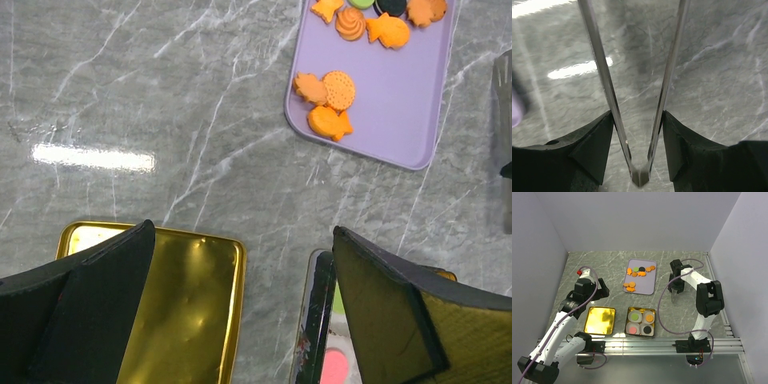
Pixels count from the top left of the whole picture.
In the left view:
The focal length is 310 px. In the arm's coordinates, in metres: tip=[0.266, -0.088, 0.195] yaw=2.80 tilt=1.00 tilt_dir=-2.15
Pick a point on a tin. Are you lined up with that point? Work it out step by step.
Tin: pixel (192, 296)
Where the gripper would land, going straight down: (188, 223)
Offset right in the picture ≈ 0.006 m
Offset up in the picture ≈ -0.074 m
Picture right, in the arm's axes = (cos(yaw), sin(yaw)) = (cos(2.80), sin(2.80)) = (-0.942, 0.335)
Picture up, in the arm's axes = (-sin(yaw), cos(yaw)) = (-0.335, -0.942)
Move = offset right * picture right + offset up * picture up = 0.006 * (-0.942, 0.335) + (-0.074) * (-0.335, -0.942) = (0.019, 0.072) m
Goal = tip + move = (0.266, -0.088) + (0.019, 0.072) = (0.285, -0.016) m
Length of the move = sqrt(0.019^2 + 0.072^2) = 0.074 m
Lined up (within 0.02 m)? 0.074 >= 0.02, so no
